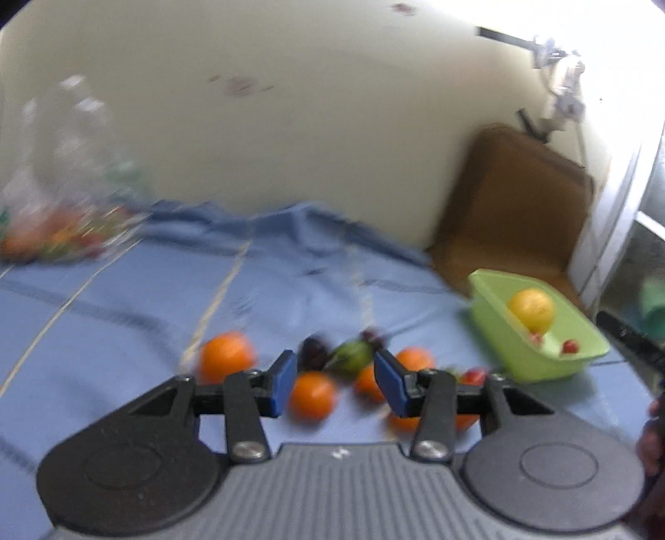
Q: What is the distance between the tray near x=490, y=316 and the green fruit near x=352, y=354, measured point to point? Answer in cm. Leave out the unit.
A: 18.0
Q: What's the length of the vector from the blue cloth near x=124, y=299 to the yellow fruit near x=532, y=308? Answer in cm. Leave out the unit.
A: 46.1
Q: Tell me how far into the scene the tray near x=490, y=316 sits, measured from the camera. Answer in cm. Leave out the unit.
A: 32.2
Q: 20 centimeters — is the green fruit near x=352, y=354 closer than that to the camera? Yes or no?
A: no
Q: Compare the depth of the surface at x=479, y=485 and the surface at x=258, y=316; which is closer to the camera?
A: surface at x=479, y=485
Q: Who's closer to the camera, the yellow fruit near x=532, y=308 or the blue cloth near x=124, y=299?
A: blue cloth
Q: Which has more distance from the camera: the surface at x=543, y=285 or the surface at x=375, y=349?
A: surface at x=543, y=285
